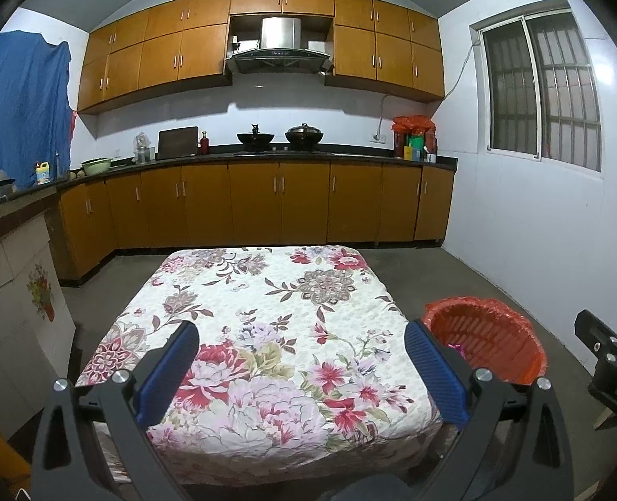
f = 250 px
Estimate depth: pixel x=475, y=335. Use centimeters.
46.9
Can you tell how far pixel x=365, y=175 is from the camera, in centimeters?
185.6
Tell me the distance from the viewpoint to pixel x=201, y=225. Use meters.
1.825
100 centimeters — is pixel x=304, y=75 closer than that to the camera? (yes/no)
No.
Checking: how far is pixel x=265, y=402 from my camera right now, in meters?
0.264
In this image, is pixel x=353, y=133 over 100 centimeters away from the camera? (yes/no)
Yes.
